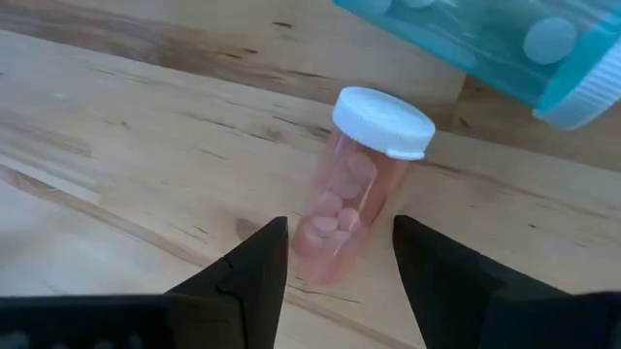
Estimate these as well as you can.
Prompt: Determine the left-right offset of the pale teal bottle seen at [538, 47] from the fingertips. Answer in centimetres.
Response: 3.4 centimetres to the right, approximately.

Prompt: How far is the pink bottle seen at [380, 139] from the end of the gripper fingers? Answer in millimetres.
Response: 44 millimetres.

